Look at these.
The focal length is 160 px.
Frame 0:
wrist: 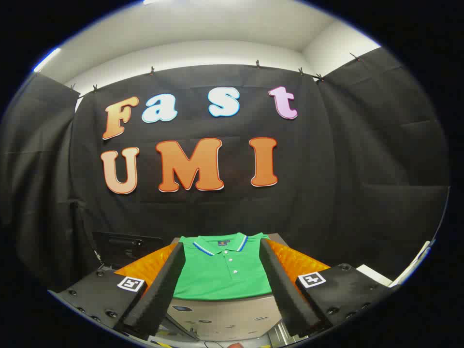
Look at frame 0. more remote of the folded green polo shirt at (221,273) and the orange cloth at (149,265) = the folded green polo shirt
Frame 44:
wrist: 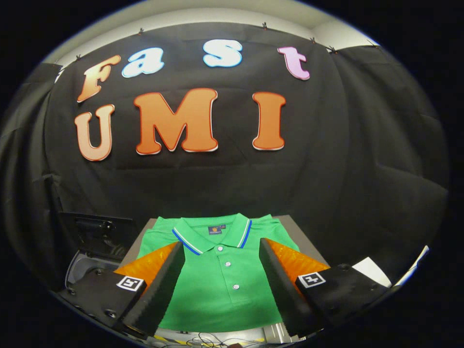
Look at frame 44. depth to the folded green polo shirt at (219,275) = 7.8 in
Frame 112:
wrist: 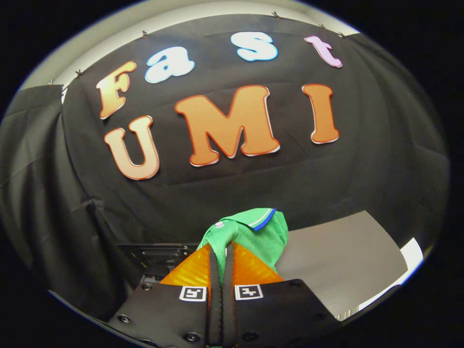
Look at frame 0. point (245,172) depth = 35.3 in
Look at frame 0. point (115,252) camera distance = 17.9 in
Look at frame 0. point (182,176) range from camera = 32.7 in
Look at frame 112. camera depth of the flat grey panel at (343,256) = 8.4 in
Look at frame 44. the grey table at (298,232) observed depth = 12.5 in
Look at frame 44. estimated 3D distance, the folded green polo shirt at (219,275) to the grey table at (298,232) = 8.3 in
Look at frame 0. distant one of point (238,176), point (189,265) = point (238,176)
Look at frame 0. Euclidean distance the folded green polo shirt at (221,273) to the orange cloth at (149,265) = 11.3 in
